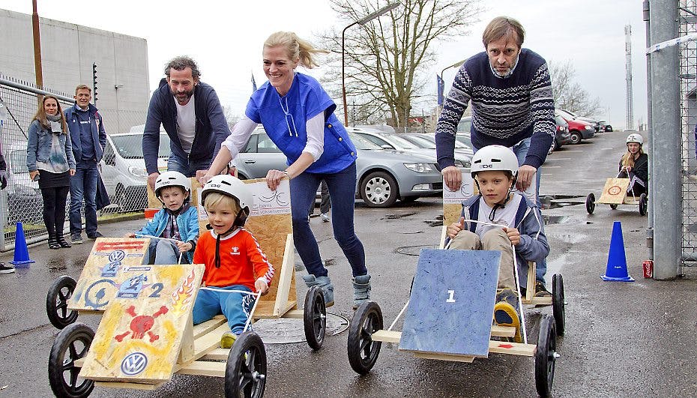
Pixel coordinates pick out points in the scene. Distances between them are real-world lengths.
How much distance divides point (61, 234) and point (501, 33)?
7.43m

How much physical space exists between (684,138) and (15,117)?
876 centimetres

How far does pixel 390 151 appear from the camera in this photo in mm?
15125

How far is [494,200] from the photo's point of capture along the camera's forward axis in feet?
15.4

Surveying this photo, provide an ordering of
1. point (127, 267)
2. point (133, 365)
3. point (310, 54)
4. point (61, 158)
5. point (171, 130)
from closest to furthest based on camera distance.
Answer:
point (133, 365)
point (127, 267)
point (310, 54)
point (171, 130)
point (61, 158)

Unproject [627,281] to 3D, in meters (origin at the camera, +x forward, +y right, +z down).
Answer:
(6.49, 2.54, 0.75)

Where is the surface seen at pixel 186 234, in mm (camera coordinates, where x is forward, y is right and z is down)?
(5395, -1220, 266)

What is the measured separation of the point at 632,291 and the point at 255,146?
10205 millimetres

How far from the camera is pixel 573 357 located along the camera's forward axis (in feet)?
14.4

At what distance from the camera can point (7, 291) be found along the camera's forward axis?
705cm

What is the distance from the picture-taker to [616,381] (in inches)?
156

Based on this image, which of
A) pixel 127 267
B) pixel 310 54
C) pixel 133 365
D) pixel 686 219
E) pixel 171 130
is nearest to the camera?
pixel 133 365

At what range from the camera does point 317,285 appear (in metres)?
5.24

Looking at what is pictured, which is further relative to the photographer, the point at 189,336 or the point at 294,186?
the point at 294,186

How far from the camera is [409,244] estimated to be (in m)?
9.37

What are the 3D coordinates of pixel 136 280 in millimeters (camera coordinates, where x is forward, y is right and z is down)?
(3932, -1170, 450)

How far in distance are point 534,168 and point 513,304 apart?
97 cm

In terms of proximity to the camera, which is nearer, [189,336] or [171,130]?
[189,336]

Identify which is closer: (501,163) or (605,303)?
(501,163)

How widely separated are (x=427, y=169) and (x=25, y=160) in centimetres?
748

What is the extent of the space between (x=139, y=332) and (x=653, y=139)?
4918 mm

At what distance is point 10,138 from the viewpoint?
10086 millimetres

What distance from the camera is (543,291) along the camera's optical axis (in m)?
5.06
